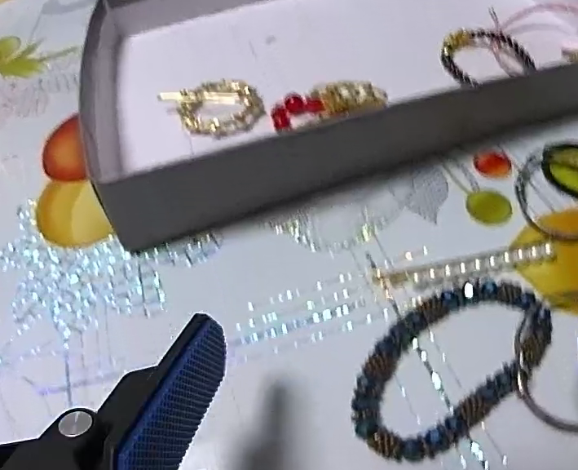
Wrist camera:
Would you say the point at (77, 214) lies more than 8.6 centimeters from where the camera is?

Yes

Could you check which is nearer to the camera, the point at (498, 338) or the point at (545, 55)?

The nearer one is the point at (498, 338).

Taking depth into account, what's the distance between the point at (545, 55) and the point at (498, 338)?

Best guess: 19.2 centimeters.

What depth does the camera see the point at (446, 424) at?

It's roughly 13.3 centimeters from the lens.

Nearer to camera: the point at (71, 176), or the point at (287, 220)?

Looks like the point at (287, 220).

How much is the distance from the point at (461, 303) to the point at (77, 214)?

16.0 centimeters

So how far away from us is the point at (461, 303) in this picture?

The point at (461, 303) sits about 15.9 centimeters away.

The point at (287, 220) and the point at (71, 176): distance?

Roughly 10.9 centimeters.

